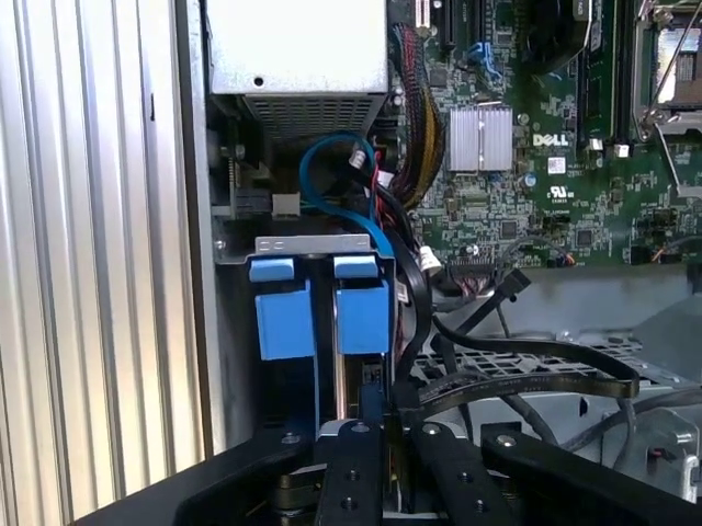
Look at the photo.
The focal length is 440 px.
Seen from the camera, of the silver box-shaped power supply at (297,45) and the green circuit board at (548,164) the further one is the green circuit board.
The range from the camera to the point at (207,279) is six inches.
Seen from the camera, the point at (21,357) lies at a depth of twelve inches.
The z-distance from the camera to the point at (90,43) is twelve inches.
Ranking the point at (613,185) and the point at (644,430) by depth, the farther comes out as the point at (613,185).
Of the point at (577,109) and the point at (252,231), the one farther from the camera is the point at (577,109).
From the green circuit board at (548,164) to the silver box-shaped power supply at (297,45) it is nine inches.
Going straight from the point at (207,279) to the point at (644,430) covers nine inches.
